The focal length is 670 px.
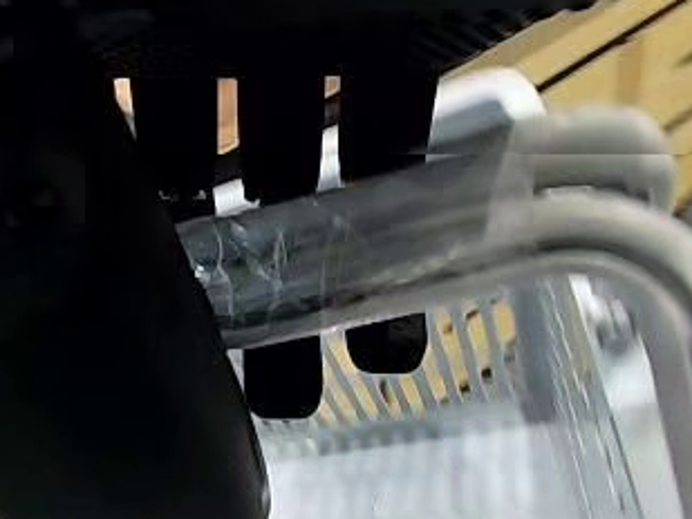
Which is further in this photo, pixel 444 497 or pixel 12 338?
pixel 444 497

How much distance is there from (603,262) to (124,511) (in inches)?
2.44

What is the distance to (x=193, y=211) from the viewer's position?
0.099 metres

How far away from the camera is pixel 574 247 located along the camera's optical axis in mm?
86

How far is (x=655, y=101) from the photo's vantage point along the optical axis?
109.6cm

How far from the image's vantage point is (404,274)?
8.7cm

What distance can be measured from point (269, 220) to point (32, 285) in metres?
0.041

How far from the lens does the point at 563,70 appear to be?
928 mm

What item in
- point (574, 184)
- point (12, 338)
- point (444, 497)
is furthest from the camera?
point (444, 497)

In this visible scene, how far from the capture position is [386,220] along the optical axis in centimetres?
8.7

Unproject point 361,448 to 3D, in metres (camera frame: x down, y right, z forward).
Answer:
(0.102, 0.008, 0.368)

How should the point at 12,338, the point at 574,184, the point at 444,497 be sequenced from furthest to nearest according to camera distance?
the point at 444,497 > the point at 574,184 > the point at 12,338

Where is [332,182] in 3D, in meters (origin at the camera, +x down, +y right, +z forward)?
(-0.012, -0.002, 0.103)

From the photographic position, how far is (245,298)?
0.089 meters

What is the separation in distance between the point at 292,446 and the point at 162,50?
0.341 m

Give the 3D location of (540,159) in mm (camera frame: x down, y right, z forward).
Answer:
(-12, 23, 88)

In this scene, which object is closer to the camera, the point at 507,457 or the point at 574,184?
the point at 574,184

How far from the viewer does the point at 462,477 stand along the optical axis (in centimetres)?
34.2

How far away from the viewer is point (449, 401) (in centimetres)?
38.3

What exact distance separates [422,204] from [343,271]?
0.013 m

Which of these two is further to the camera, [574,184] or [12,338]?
[574,184]

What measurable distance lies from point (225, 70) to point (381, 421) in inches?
12.48

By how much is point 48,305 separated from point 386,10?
0.040 meters
